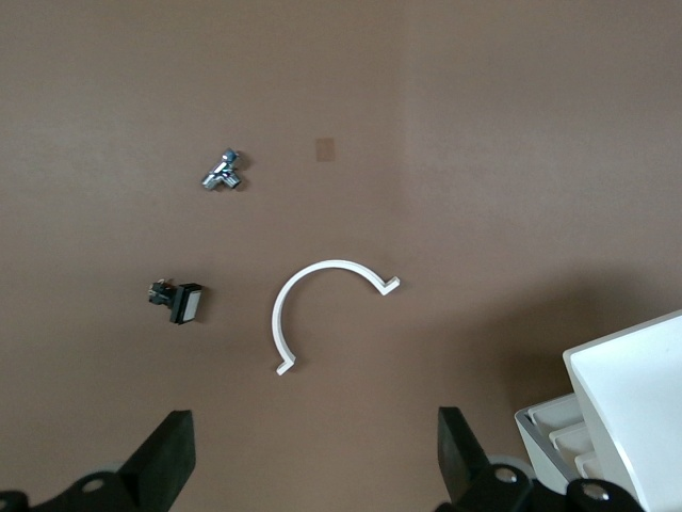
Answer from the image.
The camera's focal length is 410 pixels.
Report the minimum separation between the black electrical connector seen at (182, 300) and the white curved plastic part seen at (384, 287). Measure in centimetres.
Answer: 9.6 cm
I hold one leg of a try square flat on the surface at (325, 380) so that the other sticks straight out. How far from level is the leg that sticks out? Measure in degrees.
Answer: 90 deg
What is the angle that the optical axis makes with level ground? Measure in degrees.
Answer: 85 deg
